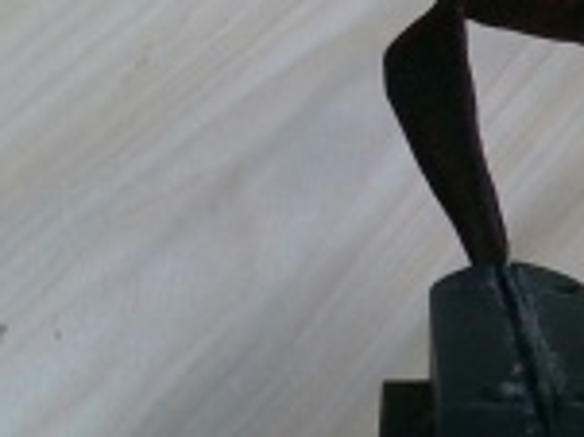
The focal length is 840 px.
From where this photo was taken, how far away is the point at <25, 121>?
19.5 centimeters

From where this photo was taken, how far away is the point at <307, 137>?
18.8 centimeters

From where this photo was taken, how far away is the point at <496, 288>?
11.4 centimeters

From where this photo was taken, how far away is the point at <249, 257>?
18.0 centimeters

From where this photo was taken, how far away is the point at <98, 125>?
19.3 centimeters

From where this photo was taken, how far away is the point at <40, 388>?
17.5 centimeters

